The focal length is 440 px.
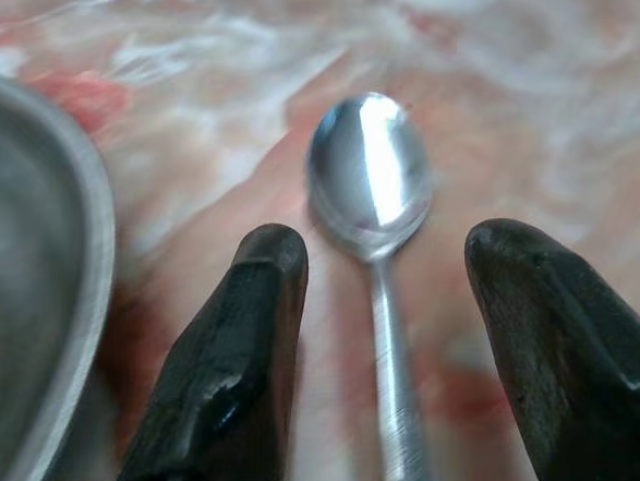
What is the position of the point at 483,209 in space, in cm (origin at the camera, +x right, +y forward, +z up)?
(5.5, 14.8, 1.0)

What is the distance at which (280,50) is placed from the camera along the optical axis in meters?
0.20

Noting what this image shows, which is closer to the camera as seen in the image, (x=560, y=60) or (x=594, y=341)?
(x=594, y=341)

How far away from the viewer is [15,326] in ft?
0.40

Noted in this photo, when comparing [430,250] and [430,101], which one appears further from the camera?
[430,101]

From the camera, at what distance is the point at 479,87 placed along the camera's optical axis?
0.19 m

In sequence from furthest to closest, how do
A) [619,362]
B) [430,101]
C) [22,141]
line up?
[430,101], [22,141], [619,362]

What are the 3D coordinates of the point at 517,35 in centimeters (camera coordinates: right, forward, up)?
(9.9, 22.1, 10.4)

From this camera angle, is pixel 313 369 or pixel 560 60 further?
pixel 560 60

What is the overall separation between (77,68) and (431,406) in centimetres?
19.4

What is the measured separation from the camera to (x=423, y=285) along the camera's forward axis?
129 mm

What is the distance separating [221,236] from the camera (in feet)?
0.46

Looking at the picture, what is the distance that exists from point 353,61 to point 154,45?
93 millimetres

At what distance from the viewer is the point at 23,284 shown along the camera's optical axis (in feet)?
0.41

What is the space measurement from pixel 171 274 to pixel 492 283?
8.8 cm

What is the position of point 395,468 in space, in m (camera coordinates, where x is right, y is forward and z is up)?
(0.017, 0.099, -0.051)

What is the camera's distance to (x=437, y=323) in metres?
0.12

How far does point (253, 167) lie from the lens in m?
0.16

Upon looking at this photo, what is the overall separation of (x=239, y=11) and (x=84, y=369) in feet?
0.66

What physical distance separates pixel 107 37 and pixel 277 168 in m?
0.12

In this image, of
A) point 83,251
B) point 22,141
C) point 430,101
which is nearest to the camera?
point 83,251

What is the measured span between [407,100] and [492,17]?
0.09 m

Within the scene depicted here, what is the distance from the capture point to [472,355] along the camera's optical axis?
11.7 centimetres
